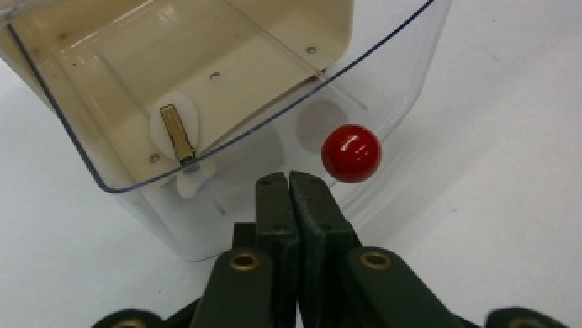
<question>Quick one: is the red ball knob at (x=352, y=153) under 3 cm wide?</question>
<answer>yes</answer>
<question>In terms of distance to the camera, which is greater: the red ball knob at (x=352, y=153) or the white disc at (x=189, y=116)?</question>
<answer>the white disc</answer>
